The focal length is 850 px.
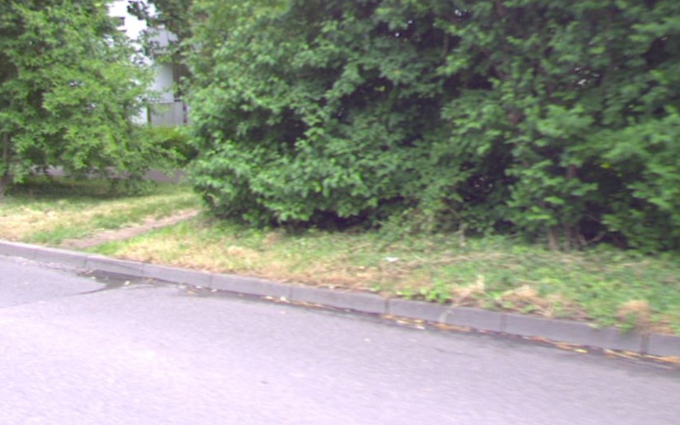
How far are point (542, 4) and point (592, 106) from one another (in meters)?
0.95

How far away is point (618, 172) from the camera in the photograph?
7578mm

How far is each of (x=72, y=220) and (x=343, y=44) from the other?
18.1ft

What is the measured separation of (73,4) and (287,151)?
5374mm

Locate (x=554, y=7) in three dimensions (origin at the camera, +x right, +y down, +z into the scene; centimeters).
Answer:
(189, -174, 718)

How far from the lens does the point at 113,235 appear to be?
444 inches

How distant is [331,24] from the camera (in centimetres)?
845

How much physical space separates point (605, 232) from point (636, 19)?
2.17 m

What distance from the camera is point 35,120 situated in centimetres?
1284

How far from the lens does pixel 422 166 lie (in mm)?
8468

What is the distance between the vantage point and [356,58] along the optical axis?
822 centimetres

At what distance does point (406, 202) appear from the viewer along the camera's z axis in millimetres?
8363

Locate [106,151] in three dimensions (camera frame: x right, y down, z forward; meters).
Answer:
(-3.32, -0.87, 12.39)

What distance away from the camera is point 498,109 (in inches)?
309

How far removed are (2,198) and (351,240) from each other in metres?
7.62

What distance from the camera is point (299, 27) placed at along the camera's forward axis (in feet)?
29.0

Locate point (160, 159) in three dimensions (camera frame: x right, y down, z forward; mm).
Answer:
(-3014, -900, 14612)

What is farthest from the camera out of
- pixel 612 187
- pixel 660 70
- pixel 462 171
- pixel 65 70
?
pixel 65 70

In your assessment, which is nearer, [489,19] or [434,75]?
[489,19]

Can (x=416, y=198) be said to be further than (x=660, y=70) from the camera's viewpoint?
Yes

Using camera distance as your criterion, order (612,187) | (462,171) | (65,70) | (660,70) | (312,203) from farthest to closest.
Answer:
(65,70) > (312,203) > (462,171) > (612,187) > (660,70)

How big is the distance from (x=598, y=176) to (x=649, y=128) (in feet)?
2.02

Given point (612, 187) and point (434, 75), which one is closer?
point (612, 187)
